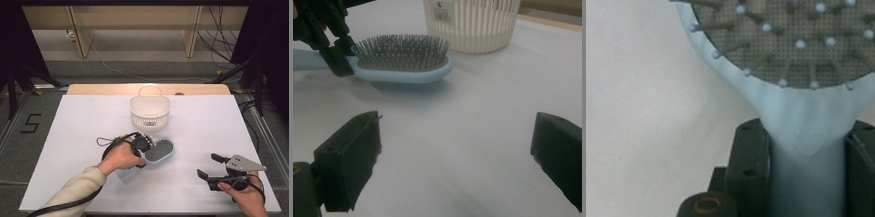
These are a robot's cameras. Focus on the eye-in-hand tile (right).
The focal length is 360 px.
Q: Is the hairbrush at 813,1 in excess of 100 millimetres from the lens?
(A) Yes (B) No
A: B
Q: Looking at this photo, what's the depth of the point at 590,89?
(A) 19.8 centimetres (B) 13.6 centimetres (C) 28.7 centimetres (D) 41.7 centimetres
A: B
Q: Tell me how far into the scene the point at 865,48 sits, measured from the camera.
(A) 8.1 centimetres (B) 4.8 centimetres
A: A
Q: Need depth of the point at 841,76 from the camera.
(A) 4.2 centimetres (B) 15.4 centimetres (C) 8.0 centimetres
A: C
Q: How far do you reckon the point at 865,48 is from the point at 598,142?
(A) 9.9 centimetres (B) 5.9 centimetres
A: A
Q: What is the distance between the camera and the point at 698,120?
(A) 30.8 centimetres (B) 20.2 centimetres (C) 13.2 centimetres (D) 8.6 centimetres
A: C
